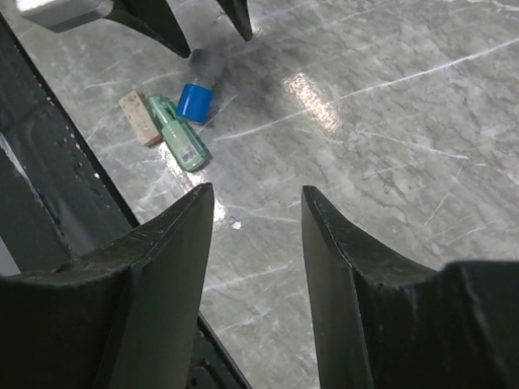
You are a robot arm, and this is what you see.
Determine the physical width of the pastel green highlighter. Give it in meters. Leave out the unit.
0.026
